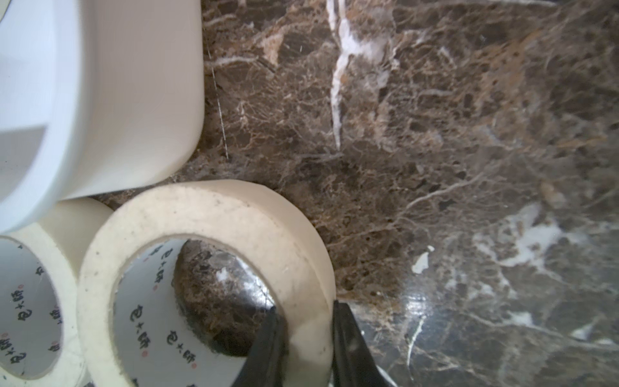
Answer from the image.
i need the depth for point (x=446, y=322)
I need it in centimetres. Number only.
11
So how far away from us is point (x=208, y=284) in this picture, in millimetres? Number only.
137
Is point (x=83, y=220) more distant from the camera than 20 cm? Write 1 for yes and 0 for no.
0
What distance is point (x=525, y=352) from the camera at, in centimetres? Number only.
10
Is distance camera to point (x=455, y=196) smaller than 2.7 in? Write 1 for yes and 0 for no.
0
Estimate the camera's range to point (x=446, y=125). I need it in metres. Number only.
0.10
